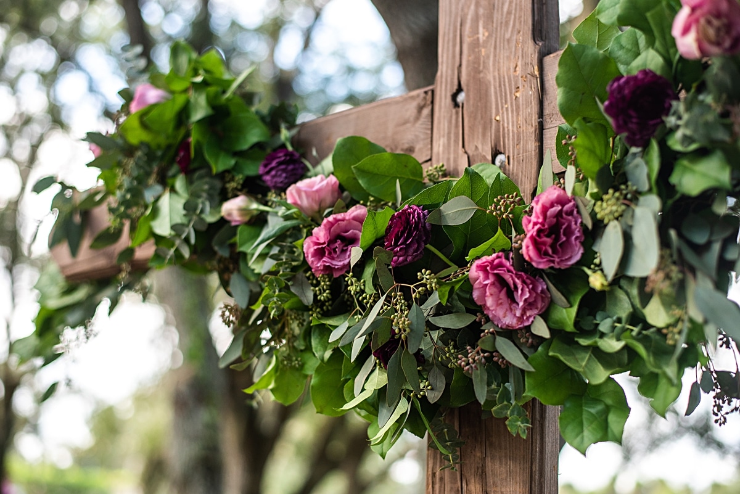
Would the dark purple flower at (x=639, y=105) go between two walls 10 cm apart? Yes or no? Yes.
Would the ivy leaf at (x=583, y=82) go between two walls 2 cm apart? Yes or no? No.
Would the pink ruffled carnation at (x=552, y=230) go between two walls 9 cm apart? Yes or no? Yes.
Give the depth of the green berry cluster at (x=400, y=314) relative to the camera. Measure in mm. 668 mm.
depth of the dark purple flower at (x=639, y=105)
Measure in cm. 58.3 cm.
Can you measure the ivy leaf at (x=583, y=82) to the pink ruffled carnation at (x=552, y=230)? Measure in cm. 12.2 cm.
